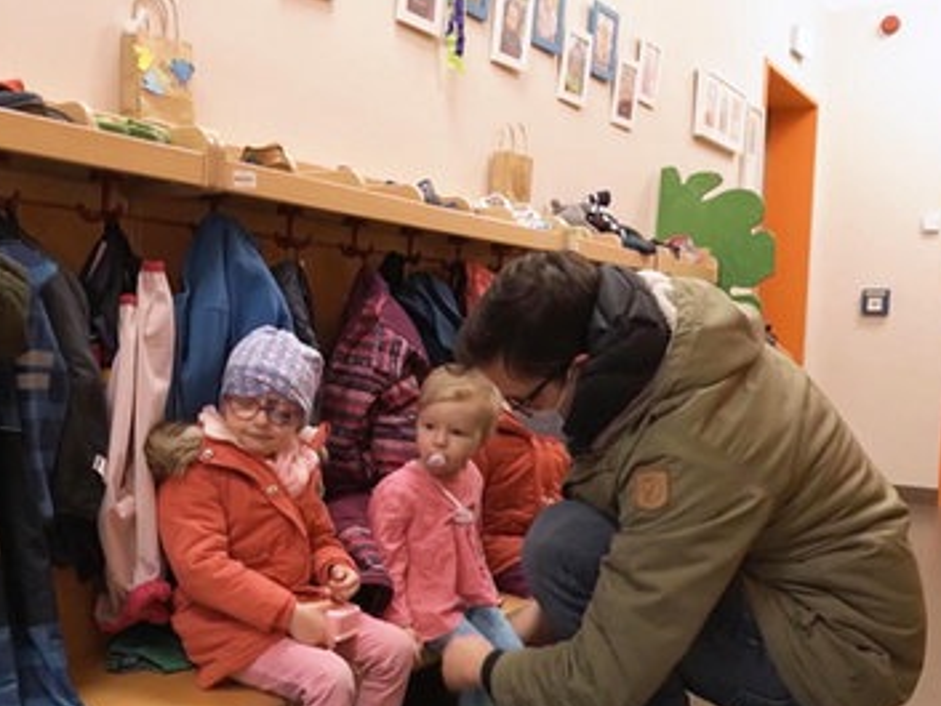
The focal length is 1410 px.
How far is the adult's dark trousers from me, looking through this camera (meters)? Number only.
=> 2.28
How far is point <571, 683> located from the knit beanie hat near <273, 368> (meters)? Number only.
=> 0.73
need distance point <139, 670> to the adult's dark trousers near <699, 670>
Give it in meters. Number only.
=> 0.92
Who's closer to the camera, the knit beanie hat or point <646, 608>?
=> point <646, 608>
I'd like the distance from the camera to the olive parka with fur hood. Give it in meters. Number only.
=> 2.01
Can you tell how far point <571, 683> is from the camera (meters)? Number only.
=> 2.08
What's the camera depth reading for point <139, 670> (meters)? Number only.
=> 2.36
